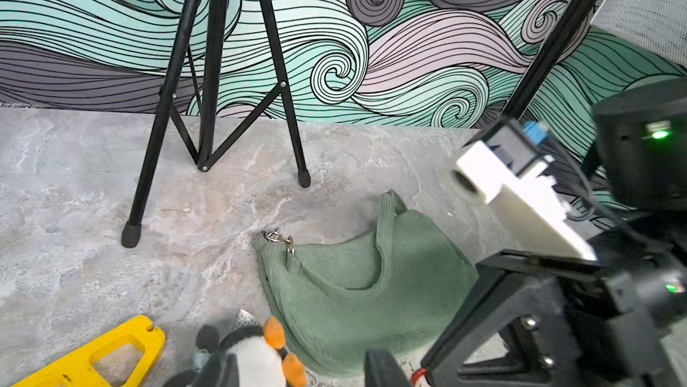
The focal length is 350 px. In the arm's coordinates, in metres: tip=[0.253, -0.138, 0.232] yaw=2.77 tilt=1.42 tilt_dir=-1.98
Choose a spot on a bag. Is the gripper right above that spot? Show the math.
Bag: pixel (377, 290)
Where the gripper would land: below the image
Error right in the image: about 0.146 m
Error up in the image: about 0.208 m
Image right, in the arm's axes = (cos(yaw), sin(yaw)) = (cos(2.77), sin(2.77)) = (-0.932, 0.363)
Image up, in the arm's axes = (-sin(yaw), cos(yaw)) = (-0.363, -0.932)
Move = error right * image right + error up * image up = 0.146 * (-0.932, 0.363) + 0.208 * (-0.363, -0.932) = (-0.212, -0.141) m
Target = tip + move = (0.253, -0.138) + (-0.212, -0.141) = (0.041, -0.279) m
Distance to move = sqrt((-0.212)^2 + (-0.141)^2) = 0.255 m
Lined up (within 0.02 m)? 0.255 >= 0.02, so no
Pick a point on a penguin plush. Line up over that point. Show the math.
Penguin plush: pixel (270, 370)
Where the gripper would land: below the image
Error right in the image: about 0.017 m
Error up in the image: about 0.081 m
Image right, in the arm's axes = (cos(yaw), sin(yaw)) = (cos(2.77), sin(2.77)) = (-0.932, 0.363)
Image up, in the arm's axes = (-sin(yaw), cos(yaw)) = (-0.363, -0.932)
Move = error right * image right + error up * image up = 0.017 * (-0.932, 0.363) + 0.081 * (-0.363, -0.932) = (-0.045, -0.069) m
Target = tip + move = (0.253, -0.138) + (-0.045, -0.069) = (0.208, -0.207) m
Distance to move = sqrt((-0.045)^2 + (-0.069)^2) = 0.082 m
Lined up before the move (within 0.02 m)? 0.082 >= 0.02, so no
